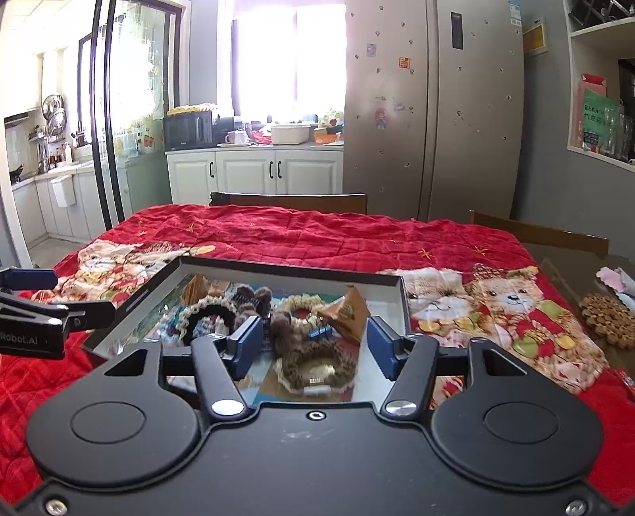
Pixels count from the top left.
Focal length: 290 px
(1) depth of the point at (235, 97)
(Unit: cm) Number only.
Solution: 214
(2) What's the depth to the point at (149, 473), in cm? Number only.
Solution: 3
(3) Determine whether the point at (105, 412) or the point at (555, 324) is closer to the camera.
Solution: point at (105, 412)
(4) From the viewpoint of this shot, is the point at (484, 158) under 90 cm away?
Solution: No
